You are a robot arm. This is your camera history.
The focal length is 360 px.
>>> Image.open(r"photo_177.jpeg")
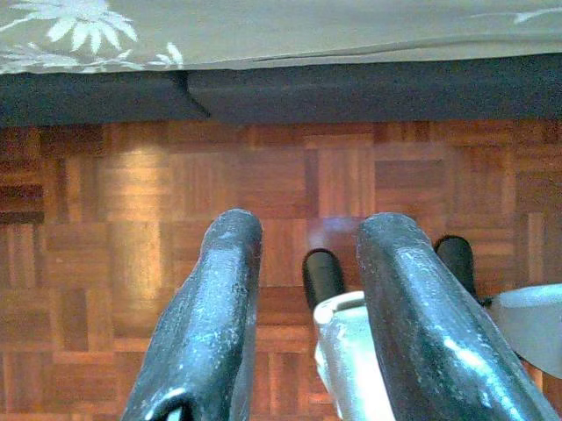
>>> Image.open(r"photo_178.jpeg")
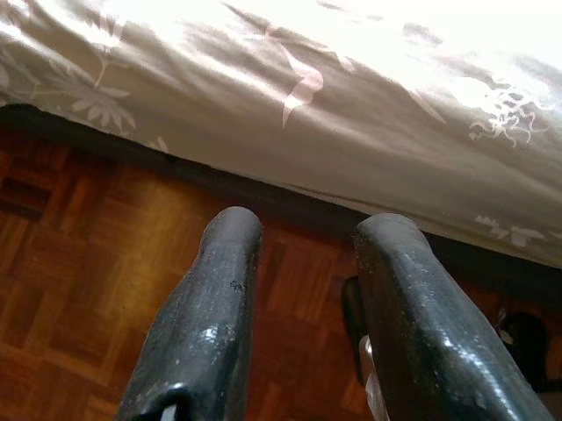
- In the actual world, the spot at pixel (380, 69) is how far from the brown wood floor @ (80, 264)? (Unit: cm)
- About 72.9 cm, straight-line.
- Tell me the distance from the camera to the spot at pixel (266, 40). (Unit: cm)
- That's 29.8 cm.
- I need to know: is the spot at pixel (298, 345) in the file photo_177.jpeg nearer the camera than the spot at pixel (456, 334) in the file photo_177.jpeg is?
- No.
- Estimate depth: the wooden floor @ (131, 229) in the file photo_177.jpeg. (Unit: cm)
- Somewhere near 67.6 cm.
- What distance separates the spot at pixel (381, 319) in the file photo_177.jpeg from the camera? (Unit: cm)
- It's 7.9 cm away.
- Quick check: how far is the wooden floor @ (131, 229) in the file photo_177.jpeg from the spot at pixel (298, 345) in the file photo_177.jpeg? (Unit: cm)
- 39.4 cm
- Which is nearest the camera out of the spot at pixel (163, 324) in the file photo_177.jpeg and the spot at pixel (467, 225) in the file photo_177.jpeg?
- That's the spot at pixel (163, 324) in the file photo_177.jpeg.
